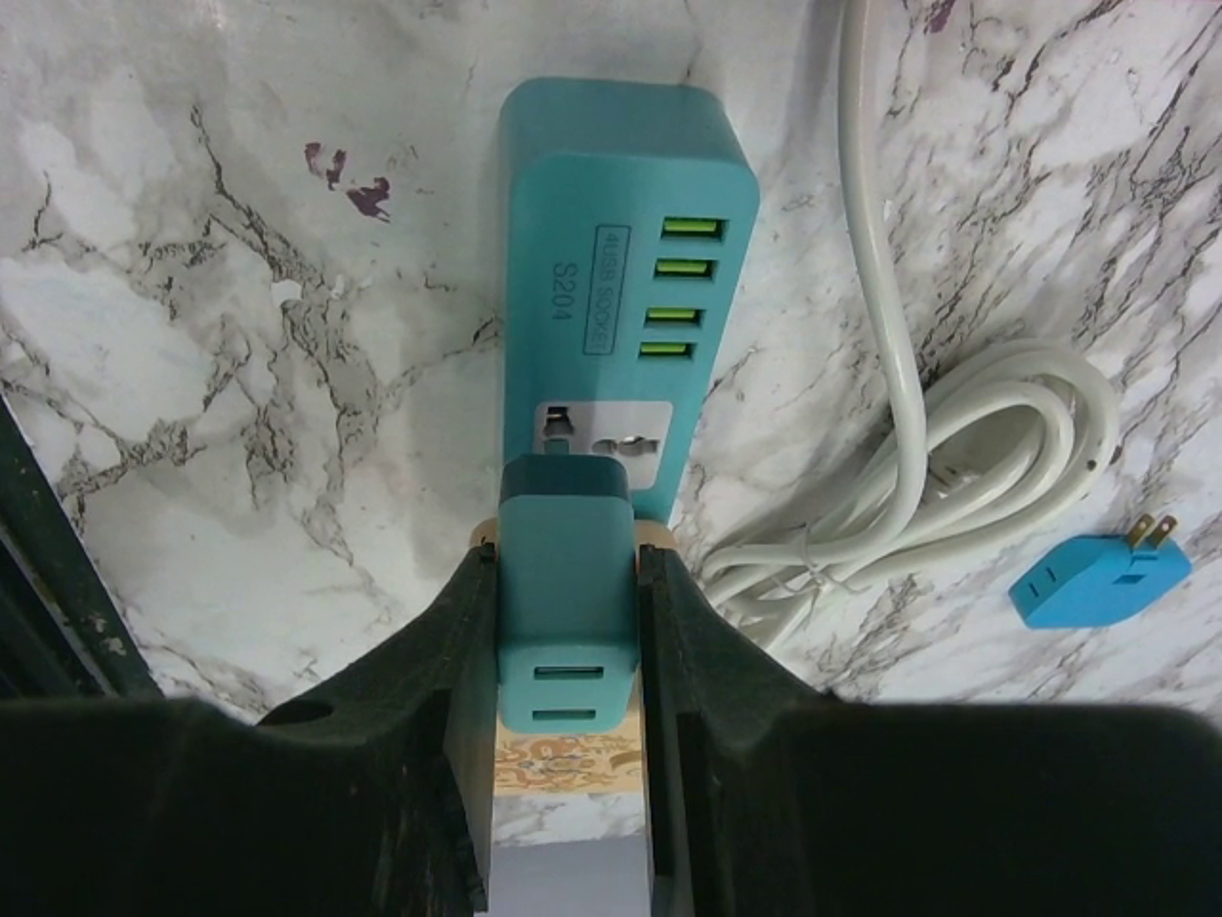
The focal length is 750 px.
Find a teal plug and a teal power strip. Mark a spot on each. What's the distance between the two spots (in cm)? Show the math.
Teal plug: pixel (566, 612), depth ≈ 13.1 cm
Teal power strip: pixel (621, 211), depth ≈ 14.2 cm
Offset in the image plane ≈ 7.5 cm
Depth offset = 14.2 − 13.1 = 1.1 cm
Total distance = √(offset in the image plane² + depth offset²) = √(7.5² + 1.1²) = 7.6 cm
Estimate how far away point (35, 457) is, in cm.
21.1
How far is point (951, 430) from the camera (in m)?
0.220
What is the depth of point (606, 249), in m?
0.148
